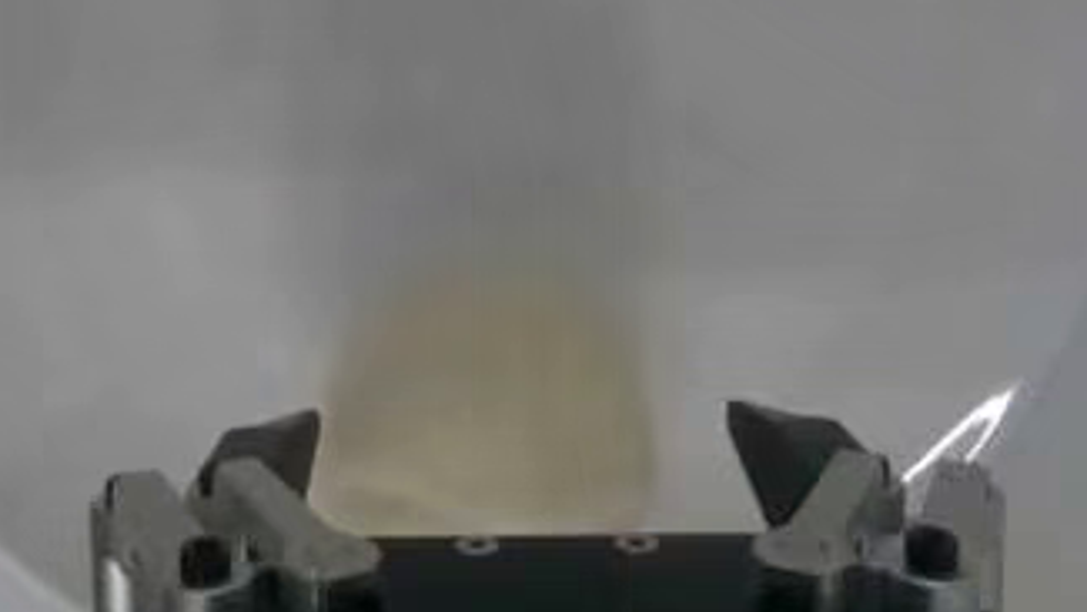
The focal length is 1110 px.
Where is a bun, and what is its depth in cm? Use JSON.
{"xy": [489, 382], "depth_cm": 26.9}
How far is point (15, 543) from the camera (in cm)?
23.8
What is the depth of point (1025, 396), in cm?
28.5
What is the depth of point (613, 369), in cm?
27.6
